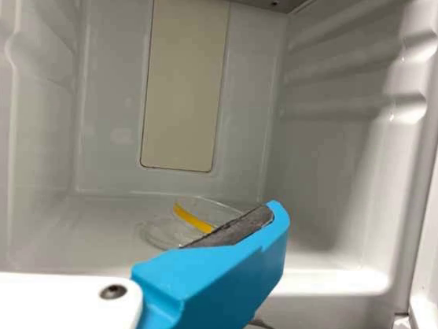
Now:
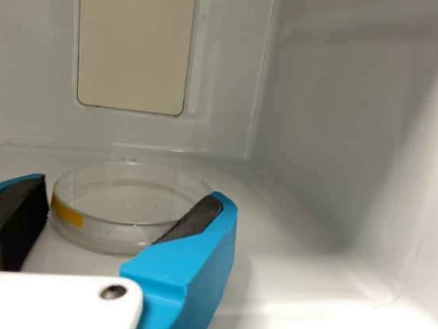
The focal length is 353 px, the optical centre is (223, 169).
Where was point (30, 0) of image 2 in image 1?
[112, 100]
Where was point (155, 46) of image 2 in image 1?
[193, 124]
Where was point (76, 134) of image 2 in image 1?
[138, 187]
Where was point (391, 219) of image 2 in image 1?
[355, 222]
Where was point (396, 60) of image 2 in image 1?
[348, 131]
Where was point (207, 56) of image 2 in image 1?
[229, 129]
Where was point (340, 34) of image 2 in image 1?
[317, 115]
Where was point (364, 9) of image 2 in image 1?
[329, 101]
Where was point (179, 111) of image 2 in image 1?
[209, 169]
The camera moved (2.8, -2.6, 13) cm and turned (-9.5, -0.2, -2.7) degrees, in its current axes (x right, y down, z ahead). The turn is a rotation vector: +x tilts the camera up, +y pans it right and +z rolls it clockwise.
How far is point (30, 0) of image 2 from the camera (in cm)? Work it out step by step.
Same point in image 1: (112, 100)
Lens distortion: small
With the camera's turn undone = (112, 100) rotated by (9.5, 0.2, 2.7) degrees = (113, 31)
Disparity in x = 113 − 30 = 83 px
Pixels from centre = 113 − 223 = -110 px
Depth = (focal length × move right − pixels from centre × move ahead) ÷ disparity = (353 × 2.8 − (-110) × 13) ÷ 83 = (988.4 − (-1430)) ÷ 83 = 2418.4 ÷ 83 = 29.1 cm
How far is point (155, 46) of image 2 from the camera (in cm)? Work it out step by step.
Same point in image 1: (193, 124)
Lens distortion: small
With the camera's turn undone = (193, 124) rotated by (9.5, 0.2, 2.7) degrees = (197, 61)
Disparity in x = 197 − 155 = 42 px
Pixels from centre = 197 − 223 = -26 px
Depth = (focal length × move right − pixels from centre × move ahead) ÷ disparity = (353 × 2.8 − (-26) × 13) ÷ 42 = (988.4 − (-338)) ÷ 42 = 1326.4 ÷ 42 = 31.6 cm
